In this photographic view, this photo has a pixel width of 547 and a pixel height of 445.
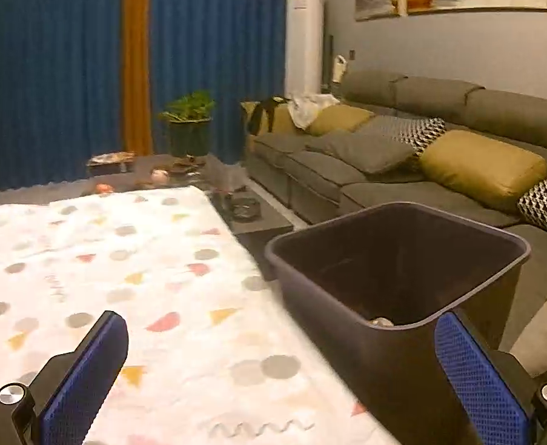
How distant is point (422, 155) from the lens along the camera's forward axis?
1.82m

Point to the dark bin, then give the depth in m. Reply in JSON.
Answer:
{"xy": [378, 362], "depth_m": 0.274}

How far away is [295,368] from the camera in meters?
0.31

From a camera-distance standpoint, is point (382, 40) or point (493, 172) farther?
point (382, 40)

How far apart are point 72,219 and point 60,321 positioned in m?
0.30

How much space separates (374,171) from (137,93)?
227.1cm

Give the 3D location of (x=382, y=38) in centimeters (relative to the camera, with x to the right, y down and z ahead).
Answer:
(87.0, -146.9, 265.3)

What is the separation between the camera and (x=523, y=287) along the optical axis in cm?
83.8

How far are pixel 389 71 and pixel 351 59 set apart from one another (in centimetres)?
57.3

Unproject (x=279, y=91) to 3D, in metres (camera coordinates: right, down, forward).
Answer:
(0.057, -1.284, 3.520)

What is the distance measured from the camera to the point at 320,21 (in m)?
3.10

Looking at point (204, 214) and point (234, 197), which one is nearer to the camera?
point (204, 214)

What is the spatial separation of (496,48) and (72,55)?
3.20 m

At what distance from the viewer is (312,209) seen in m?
2.03

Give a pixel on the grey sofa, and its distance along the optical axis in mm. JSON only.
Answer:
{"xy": [524, 143], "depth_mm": 1508}

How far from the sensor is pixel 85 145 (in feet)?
9.76

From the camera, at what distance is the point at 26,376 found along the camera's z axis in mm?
261

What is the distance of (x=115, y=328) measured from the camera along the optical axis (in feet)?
0.33

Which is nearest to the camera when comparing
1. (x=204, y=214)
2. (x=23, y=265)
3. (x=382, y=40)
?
(x=23, y=265)
